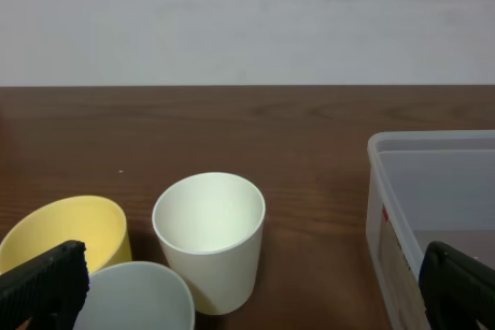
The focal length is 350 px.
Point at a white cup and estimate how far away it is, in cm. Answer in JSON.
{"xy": [209, 211], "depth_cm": 28.2}
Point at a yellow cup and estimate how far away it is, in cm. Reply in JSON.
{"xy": [85, 218], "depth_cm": 25.8}
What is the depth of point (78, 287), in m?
0.091
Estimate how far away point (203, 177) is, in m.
0.269
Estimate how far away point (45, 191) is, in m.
0.390
